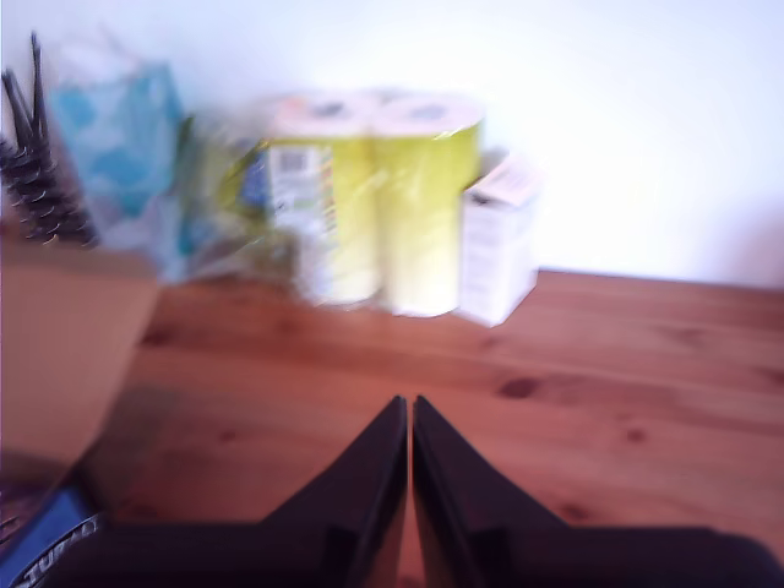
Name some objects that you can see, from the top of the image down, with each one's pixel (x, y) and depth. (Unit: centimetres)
- clear plastic bag: [229, 228]; 70.5 cm
- white carton: [499, 266]; 59.2 cm
- cardboard box: [72, 319]; 43.0 cm
- blue package: [71, 513]; 36.2 cm

